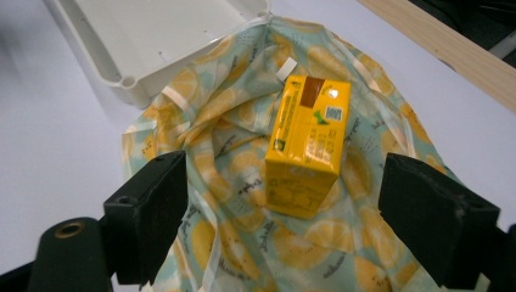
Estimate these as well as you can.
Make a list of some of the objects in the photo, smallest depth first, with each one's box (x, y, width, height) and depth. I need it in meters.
yellow juice box: [265, 75, 85, 144]; 0.142 m
lemon print cloth: [123, 16, 331, 276]; 0.229 m
white plastic tray: [54, 0, 216, 108]; 0.327 m

